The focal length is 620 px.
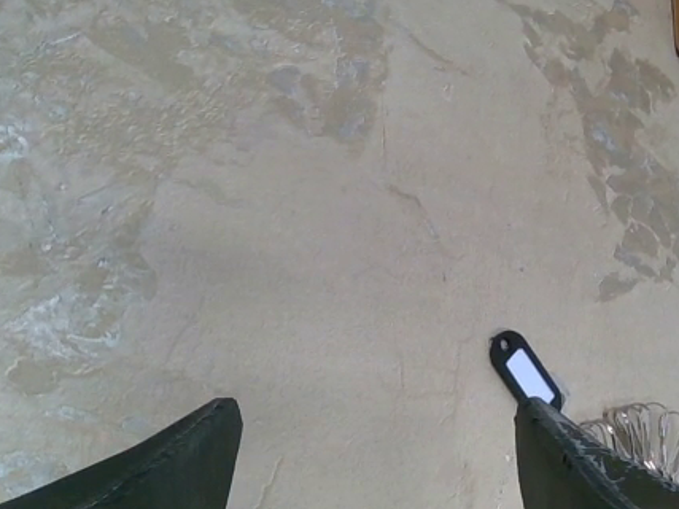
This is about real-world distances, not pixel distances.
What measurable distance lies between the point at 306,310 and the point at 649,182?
0.23 metres

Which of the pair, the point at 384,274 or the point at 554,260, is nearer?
the point at 384,274

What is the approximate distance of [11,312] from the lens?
207 millimetres

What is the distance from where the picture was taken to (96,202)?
226 mm

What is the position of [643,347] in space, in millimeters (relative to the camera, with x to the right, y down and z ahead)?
(165, 50, 317)

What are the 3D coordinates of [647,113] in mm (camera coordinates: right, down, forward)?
(191, -87, 370)

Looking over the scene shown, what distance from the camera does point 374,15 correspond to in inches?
11.80

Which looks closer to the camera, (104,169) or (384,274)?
(104,169)

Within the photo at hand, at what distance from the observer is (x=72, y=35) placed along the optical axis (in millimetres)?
239

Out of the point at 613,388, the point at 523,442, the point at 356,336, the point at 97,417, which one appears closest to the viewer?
the point at 523,442

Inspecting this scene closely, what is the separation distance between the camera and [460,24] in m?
0.32

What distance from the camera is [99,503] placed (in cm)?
8.5

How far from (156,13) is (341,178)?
94mm

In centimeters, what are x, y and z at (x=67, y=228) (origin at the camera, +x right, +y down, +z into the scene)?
(-9.1, -0.8, 22.0)

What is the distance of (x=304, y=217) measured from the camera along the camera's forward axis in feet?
0.84

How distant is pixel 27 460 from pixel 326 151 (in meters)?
0.16

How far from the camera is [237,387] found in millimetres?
228

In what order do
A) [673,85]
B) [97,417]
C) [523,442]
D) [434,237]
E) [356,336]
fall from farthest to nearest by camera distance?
[673,85] > [434,237] > [356,336] > [97,417] > [523,442]

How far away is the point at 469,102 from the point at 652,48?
0.17 m

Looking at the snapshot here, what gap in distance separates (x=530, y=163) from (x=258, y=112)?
143mm

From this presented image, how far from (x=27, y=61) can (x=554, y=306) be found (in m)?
0.24

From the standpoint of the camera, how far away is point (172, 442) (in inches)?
4.34
